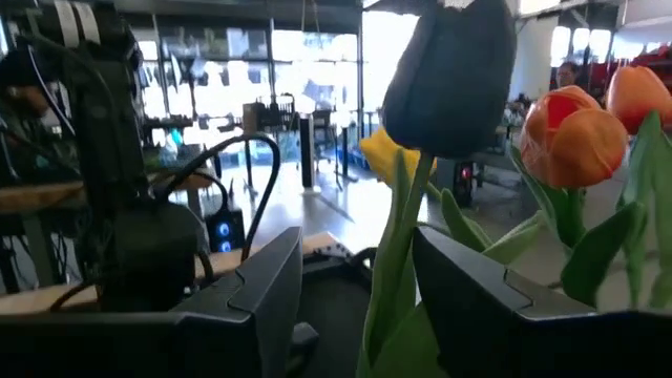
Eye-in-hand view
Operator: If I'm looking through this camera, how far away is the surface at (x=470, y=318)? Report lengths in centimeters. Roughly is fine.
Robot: 7
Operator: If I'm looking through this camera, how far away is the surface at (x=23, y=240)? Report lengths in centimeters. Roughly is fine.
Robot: 136
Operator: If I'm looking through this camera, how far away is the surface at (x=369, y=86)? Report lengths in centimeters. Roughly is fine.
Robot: 482
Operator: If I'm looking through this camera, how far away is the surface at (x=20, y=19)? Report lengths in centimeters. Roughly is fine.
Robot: 30
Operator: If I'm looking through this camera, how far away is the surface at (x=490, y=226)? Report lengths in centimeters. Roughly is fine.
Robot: 284
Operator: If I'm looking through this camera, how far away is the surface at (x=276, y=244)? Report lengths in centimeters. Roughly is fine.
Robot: 9
